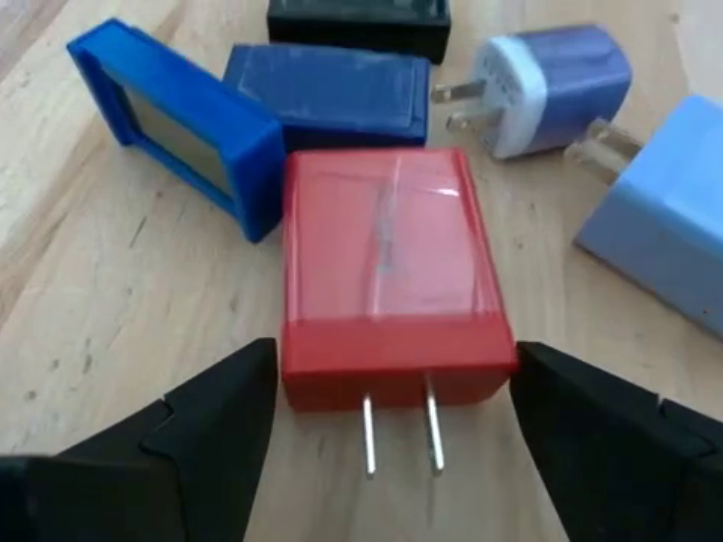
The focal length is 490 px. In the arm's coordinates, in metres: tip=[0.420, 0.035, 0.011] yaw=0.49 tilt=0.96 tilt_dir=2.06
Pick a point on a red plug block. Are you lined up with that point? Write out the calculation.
Red plug block: pixel (396, 279)
Where the gripper would land if it went straight down: (392, 357)
Offset right in the picture ≈ 0.000 m
Offset up in the picture ≈ 0.009 m
Picture right, in the arm's axes = (cos(yaw), sin(yaw)) = (cos(0.49), sin(0.49)) = (0.882, 0.471)
Picture up, in the arm's axes = (-sin(yaw), cos(yaw)) = (-0.471, 0.882)
Move = offset right × picture right + offset up × picture up = 0.000 × (0.882, 0.471) + 0.009 × (-0.471, 0.882) = (-0.004, 0.008) m
New position = tip + move = (0.420, 0.035) + (-0.004, 0.008) = (0.416, 0.043) m
Length of the move = √((-0.004)² + 0.008²) = 0.009 m
Lined up (within 0.02 m)? 0.009 < 0.02, so yes
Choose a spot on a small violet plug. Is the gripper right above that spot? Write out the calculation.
Small violet plug: pixel (539, 91)
Where the gripper would land if it went straight down: (392, 357)
Offset right in the picture ≈ 0.041 m
Offset up in the picture ≈ 0.066 m
Picture right, in the arm's axes = (cos(yaw), sin(yaw)) = (cos(0.49), sin(0.49)) = (0.882, 0.471)
Picture up, in the arm's axes = (-sin(yaw), cos(yaw)) = (-0.471, 0.882)
Move = offset right × picture right + offset up × picture up = 0.041 × (0.882, 0.471) + 0.066 × (-0.471, 0.882) = (0.005, 0.078) m
New position = tip + move = (0.420, 0.035) + (0.005, 0.078) = (0.425, 0.113) m
Length of the move = √(0.005² + 0.078²) = 0.078 m
Lined up (within 0.02 m)? 0.078 ≥ 0.02, so no
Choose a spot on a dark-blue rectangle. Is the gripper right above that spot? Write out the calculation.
Dark-blue rectangle: pixel (330, 91)
Where the gripper would land if it went straight down: (392, 357)
Offset right in the picture ≈ -0.015 m
Offset up in the picture ≈ 0.076 m
Picture right, in the arm's axes = (cos(yaw), sin(yaw)) = (cos(0.49), sin(0.49)) = (0.882, 0.471)
Picture up, in the arm's axes = (-sin(yaw), cos(yaw)) = (-0.471, 0.882)
Move = offset right × picture right + offset up × picture up = -0.015 × (0.882, 0.471) + 0.076 × (-0.471, 0.882) = (-0.049, 0.060) m
New position = tip + move = (0.420, 0.035) + (-0.049, 0.060) = (0.371, 0.095) m
Length of the move = √((-0.049)² + 0.060²) = 0.077 m
Lined up (within 0.02 m)? 0.077 ≥ 0.02, so no
